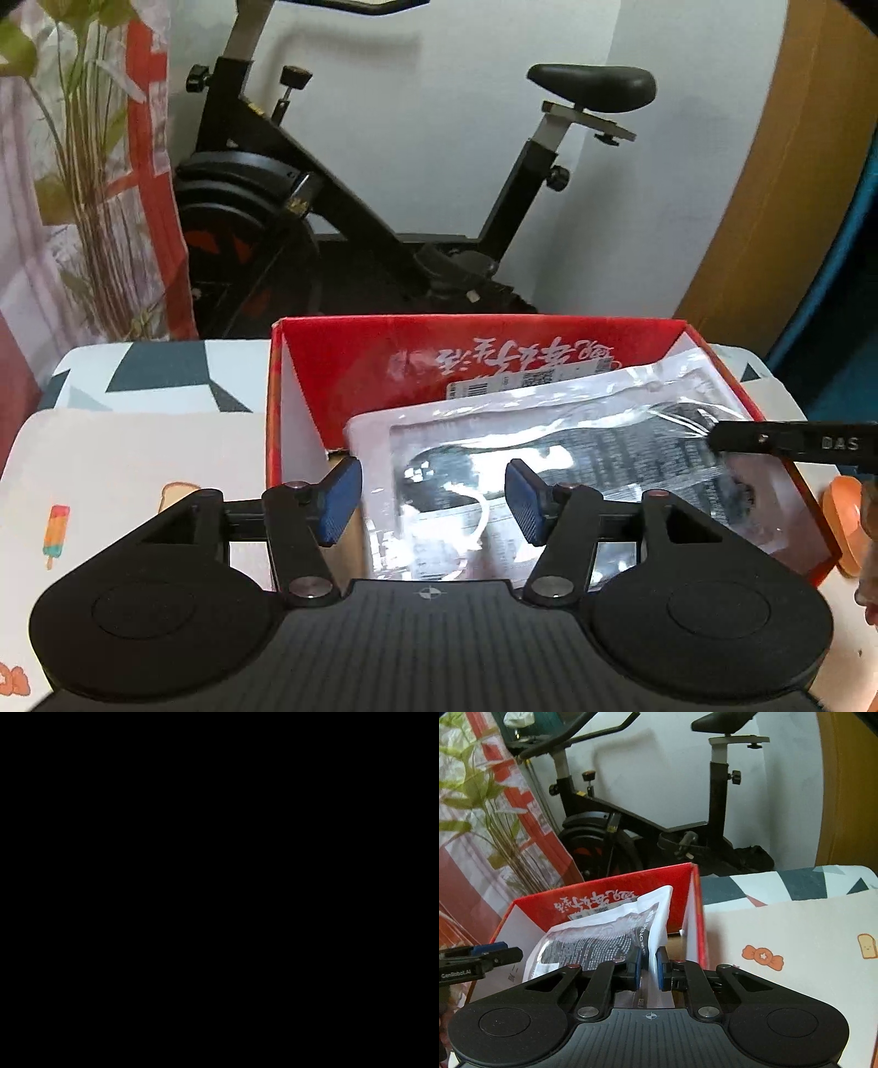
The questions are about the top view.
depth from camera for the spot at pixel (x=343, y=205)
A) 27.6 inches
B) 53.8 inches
A
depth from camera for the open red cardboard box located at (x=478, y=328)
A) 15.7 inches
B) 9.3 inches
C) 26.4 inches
B
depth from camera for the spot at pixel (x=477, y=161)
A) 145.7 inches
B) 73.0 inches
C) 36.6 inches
C
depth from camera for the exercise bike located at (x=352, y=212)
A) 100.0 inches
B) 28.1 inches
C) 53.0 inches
B
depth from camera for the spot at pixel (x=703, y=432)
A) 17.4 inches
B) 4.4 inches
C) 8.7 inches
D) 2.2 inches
C
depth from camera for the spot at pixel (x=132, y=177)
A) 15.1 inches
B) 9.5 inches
A
